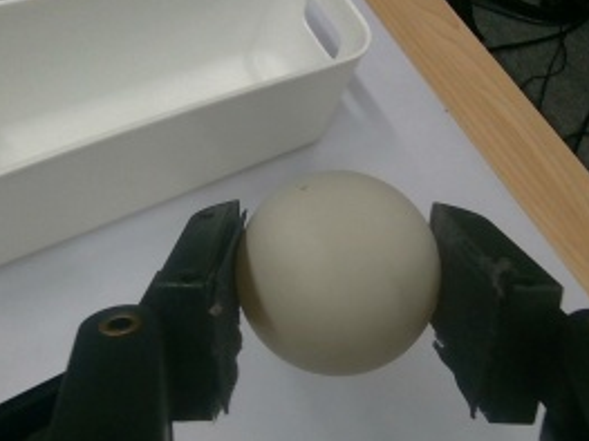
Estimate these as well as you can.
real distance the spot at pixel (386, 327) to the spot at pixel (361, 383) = 0.214 metres.
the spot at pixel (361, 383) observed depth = 0.281 metres.
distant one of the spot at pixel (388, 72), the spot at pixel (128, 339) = The spot at pixel (388, 72).
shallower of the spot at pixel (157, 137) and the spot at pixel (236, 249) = The spot at pixel (236, 249).
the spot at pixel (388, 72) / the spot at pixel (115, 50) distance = 0.202 metres.
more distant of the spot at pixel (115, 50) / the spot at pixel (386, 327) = The spot at pixel (115, 50).
